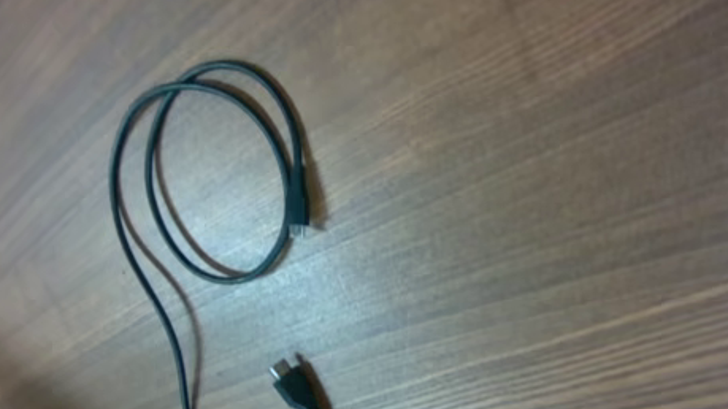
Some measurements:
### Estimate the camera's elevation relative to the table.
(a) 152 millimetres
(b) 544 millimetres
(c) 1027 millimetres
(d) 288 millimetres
(d) 288 millimetres

